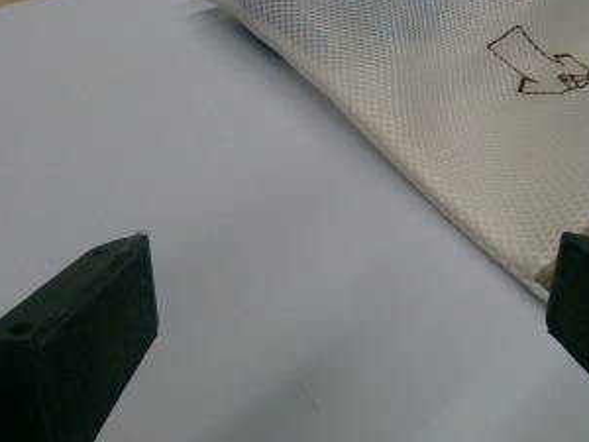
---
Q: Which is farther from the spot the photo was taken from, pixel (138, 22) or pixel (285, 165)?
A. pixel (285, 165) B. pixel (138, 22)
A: B.
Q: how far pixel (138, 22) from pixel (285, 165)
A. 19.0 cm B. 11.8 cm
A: A.
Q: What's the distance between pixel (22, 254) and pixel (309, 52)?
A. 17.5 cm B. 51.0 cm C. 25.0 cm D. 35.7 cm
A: A.
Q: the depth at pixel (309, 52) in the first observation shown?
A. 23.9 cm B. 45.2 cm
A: A.
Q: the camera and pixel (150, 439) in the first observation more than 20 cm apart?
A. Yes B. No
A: B.
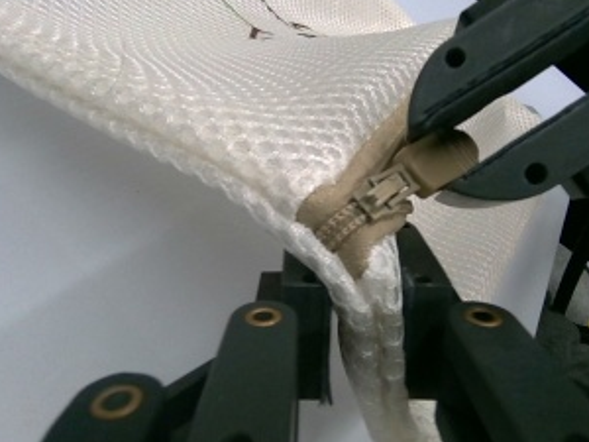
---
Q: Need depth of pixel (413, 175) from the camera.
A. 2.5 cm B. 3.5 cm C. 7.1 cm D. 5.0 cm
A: C.
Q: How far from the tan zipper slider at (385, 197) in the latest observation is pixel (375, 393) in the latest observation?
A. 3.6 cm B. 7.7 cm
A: A.
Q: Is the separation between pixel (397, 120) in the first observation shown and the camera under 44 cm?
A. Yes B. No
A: A.
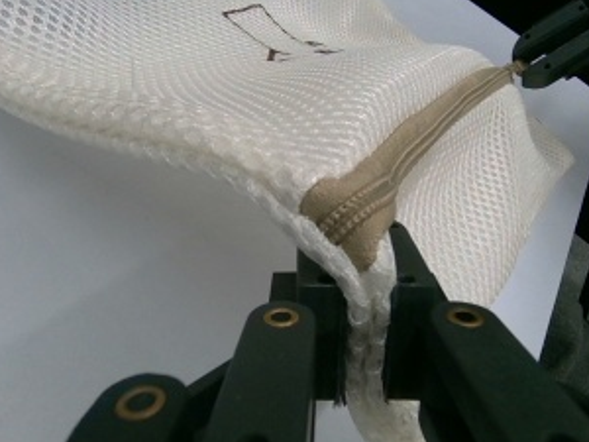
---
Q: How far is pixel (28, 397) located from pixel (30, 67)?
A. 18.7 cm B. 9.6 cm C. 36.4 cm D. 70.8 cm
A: B.
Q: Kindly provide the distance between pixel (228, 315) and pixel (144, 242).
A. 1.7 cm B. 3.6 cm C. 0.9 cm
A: B.
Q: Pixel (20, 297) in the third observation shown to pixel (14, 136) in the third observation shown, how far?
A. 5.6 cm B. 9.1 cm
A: A.
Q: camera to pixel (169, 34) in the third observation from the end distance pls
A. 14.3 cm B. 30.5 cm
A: B.
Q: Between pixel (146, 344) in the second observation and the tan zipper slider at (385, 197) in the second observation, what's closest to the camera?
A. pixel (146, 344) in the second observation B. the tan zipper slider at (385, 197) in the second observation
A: B.
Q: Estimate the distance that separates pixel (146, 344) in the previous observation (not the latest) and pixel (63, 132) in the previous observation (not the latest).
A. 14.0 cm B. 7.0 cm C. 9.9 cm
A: B.
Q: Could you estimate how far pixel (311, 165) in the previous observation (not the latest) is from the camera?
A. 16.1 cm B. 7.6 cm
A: B.
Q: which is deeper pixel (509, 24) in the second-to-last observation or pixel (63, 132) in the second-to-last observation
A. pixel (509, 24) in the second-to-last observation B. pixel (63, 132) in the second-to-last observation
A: B.
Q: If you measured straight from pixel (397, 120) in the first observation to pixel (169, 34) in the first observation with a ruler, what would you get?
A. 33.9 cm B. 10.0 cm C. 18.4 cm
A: C.
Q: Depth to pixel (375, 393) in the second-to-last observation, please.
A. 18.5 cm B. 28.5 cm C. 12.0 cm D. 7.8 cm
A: D.
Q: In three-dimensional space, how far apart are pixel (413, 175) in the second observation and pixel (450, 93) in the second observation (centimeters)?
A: 1.4 cm
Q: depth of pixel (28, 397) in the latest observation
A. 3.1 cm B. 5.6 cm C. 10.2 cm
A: C.
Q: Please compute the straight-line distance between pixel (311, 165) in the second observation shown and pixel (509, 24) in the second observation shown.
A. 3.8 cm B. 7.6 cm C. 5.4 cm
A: A.
